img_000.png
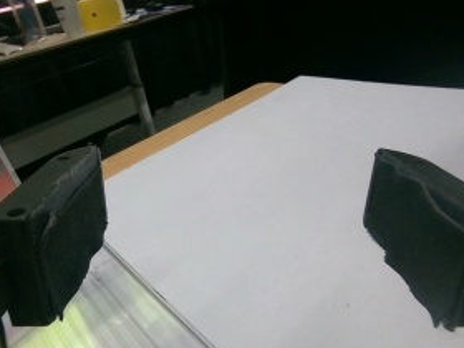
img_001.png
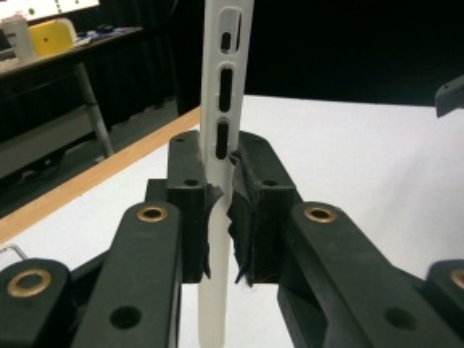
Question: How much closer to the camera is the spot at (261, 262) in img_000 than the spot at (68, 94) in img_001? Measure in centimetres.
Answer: 156.6 cm

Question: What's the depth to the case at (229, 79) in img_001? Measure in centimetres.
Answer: around 9.3 cm

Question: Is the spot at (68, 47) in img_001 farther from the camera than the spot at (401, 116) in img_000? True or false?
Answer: true

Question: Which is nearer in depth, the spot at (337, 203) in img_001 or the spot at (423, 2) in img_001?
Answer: the spot at (337, 203) in img_001

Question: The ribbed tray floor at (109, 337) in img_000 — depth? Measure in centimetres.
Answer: around 24.3 cm

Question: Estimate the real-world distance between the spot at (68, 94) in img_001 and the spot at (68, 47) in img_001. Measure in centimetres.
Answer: around 71.6 cm

